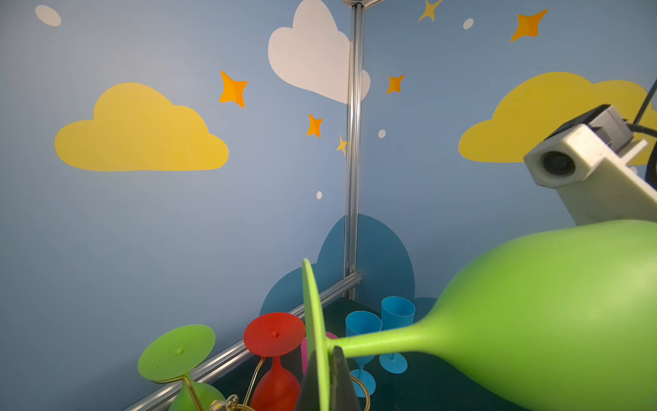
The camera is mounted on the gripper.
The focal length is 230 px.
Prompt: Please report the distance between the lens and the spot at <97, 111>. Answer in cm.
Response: 34.4 cm

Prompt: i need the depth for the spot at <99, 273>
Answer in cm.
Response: 38.0 cm

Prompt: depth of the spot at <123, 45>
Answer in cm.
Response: 35.2 cm

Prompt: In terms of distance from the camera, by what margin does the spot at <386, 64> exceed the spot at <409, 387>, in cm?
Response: 13.9 cm

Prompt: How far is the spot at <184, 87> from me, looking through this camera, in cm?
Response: 41.9 cm

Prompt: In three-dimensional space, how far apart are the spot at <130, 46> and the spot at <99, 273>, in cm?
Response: 34.0 cm

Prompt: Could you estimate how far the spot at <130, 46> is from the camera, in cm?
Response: 35.8 cm

